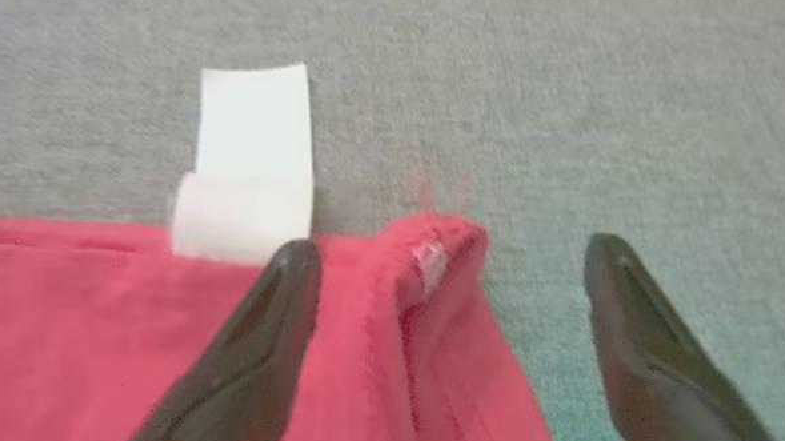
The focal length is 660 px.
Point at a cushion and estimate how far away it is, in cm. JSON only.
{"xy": [769, 47], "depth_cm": 19.0}
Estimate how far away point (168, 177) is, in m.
0.14
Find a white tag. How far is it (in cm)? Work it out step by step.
Location: (248, 193)
Opposite edges: (198, 157), (311, 167)
Size in the image = sqrt((311 - 198)**2 + (167 - 157)**2) = 113 px
Real size ~ 2.5 cm
Distance from the camera = focal length * real size / size in the image = 660 * 2.5 / 113 = 14.6 cm
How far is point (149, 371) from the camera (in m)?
0.12
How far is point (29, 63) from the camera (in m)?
0.16
